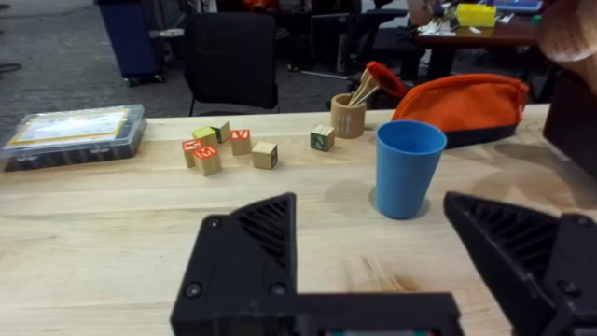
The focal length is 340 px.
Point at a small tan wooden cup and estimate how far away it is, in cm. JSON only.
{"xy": [347, 121], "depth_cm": 56.5}
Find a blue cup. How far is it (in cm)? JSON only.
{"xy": [411, 140], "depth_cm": 41.8}
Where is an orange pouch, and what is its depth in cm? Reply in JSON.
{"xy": [471, 104], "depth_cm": 53.9}
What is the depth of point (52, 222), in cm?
43.1
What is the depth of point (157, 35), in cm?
339.5
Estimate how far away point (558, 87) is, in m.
0.465
